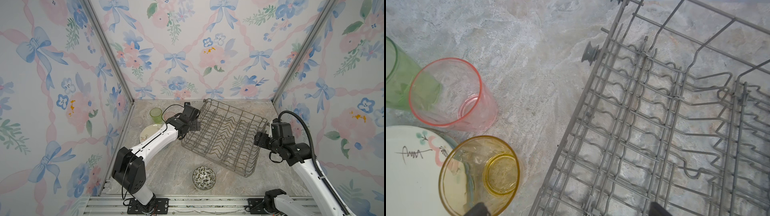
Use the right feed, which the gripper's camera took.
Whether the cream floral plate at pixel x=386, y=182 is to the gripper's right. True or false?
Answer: False.
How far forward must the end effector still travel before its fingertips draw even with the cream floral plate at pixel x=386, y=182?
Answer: Approx. 10.5 cm.
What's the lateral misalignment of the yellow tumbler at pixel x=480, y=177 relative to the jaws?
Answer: 12.9 cm to the left.
